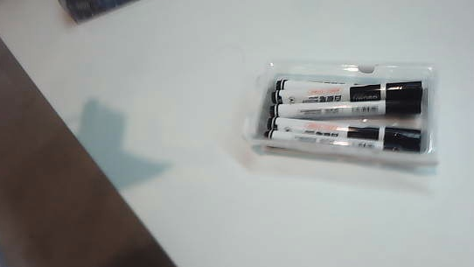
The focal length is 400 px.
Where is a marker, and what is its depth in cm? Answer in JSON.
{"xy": [330, 109], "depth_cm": 39.1}
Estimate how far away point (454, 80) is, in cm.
39.4
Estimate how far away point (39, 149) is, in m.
0.47
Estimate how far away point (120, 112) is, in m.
0.47
